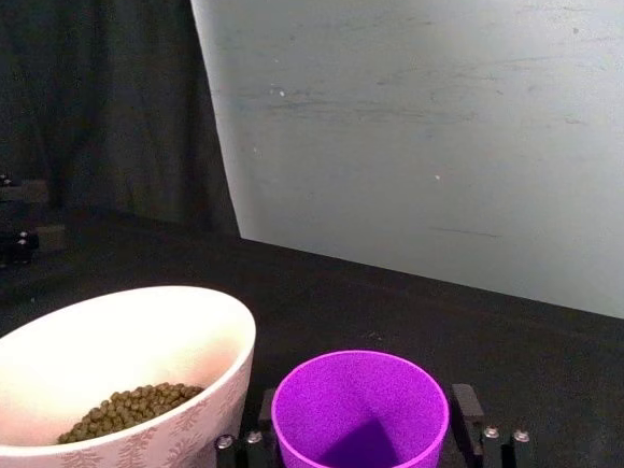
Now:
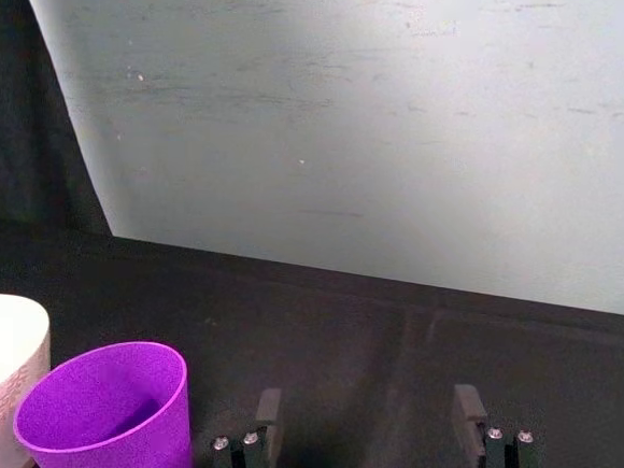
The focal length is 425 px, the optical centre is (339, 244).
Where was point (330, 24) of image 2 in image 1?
[484, 34]
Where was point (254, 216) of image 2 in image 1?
[381, 232]
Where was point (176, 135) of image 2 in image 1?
[311, 148]
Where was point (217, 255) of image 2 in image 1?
[366, 266]
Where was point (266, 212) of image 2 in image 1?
[394, 228]
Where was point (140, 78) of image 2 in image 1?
[281, 93]
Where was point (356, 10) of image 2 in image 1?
[515, 18]
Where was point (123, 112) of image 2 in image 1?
[262, 126]
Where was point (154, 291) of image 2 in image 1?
[309, 297]
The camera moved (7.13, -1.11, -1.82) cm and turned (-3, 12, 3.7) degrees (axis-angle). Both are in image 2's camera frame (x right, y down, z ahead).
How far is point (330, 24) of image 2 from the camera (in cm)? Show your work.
In image 1: (484, 34)
Lens distortion: small
With the camera's turn undone = (484, 34) rotated by (3, -12, -3.7) degrees = (379, 10)
Shift in x = 379 - 330 = 49 px
Pixels from centre = 379 - 339 = 40 px
Depth = (focal length * move right - pixels from centre * move ahead) / shift = (425 * 7.13 - 40 * (-1.82)) / 49 = (3030.25 - (-72.8)) / 49 = 3103.05 / 49 = 63.3 cm
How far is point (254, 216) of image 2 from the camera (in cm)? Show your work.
In image 1: (381, 232)
Lens distortion: small
With the camera's turn undone = (381, 232) rotated by (3, -12, -3.7) degrees = (290, 210)
Shift in x = 290 - 254 = 36 px
Pixels from centre = 290 - 339 = -49 px
Depth = (focal length * move right - pixels from centre * move ahead) / shift = (425 * 7.13 - (-49) * (-1.82)) / 36 = (3030.25 - 89.18) / 36 = 2941.07 / 36 = 81.7 cm
